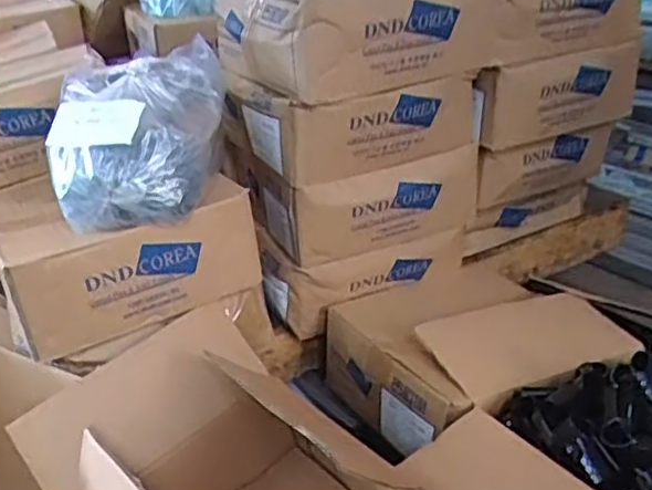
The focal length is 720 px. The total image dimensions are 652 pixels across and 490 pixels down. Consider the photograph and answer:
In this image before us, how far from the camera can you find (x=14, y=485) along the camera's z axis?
988mm

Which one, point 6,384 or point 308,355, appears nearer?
point 6,384

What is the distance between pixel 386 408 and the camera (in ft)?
3.21

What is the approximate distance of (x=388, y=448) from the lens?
1.01 metres

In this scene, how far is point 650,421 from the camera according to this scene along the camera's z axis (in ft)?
2.48

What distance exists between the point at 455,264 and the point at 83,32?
4.032 ft

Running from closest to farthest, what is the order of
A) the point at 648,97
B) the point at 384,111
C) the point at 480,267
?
the point at 384,111 < the point at 480,267 < the point at 648,97

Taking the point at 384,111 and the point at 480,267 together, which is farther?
the point at 480,267

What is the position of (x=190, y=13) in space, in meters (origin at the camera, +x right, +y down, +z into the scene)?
(-0.323, -0.550, 1.701)

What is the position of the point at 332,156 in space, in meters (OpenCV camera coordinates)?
(0.009, -0.127, 1.032)

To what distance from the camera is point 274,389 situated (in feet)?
2.89

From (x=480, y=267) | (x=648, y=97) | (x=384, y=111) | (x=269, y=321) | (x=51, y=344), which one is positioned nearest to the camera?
(x=51, y=344)

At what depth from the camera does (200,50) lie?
104.0 centimetres

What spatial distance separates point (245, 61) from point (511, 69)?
396mm

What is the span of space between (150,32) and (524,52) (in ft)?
3.00

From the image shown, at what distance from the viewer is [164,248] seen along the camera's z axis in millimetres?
930

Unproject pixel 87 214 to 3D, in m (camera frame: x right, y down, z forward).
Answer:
(-0.300, -0.039, 0.894)

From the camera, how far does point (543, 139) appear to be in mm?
1133

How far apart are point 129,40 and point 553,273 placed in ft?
3.88

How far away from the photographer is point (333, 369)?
1.13 m

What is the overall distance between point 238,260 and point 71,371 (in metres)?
0.27

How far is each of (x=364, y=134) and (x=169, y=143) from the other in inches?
11.18

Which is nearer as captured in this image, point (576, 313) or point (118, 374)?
point (118, 374)
